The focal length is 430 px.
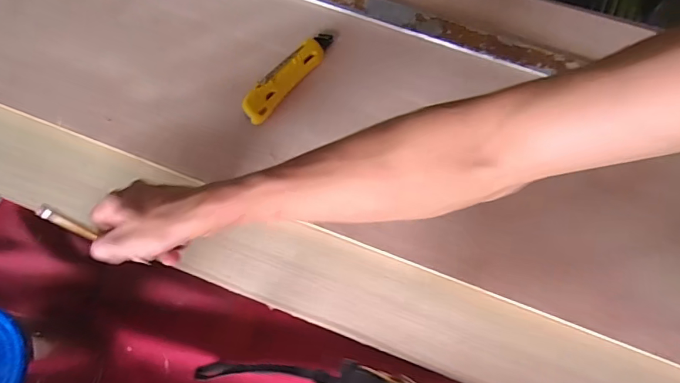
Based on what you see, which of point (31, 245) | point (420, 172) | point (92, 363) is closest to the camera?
point (420, 172)

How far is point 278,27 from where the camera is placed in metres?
0.55

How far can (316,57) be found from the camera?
20.53 inches

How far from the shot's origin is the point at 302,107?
0.50 m

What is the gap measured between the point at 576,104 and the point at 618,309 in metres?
0.27

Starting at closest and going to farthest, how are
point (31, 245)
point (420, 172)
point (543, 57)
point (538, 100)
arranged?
1. point (538, 100)
2. point (420, 172)
3. point (31, 245)
4. point (543, 57)

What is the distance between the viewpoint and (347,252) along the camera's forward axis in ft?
1.46

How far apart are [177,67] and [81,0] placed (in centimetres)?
18.4

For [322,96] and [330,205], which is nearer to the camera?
[330,205]

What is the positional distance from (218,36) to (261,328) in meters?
0.37

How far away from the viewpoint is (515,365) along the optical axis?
1.337 feet

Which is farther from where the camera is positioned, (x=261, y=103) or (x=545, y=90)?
(x=261, y=103)

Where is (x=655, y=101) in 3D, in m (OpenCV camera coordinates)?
(0.151, -0.043, 0.206)

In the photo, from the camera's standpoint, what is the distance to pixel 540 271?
0.43 meters

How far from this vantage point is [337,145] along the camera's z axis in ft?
1.08

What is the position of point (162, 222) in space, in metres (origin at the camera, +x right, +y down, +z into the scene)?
(-0.138, 0.024, 0.336)

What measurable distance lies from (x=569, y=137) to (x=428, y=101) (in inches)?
10.78

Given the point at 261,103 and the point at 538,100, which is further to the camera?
the point at 261,103

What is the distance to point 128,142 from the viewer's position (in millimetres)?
491

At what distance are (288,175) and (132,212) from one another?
129mm

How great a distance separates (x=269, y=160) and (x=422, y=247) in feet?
0.63

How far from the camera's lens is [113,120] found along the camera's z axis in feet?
1.64

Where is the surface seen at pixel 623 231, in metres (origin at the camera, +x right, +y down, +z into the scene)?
(0.282, 0.040, 0.430)
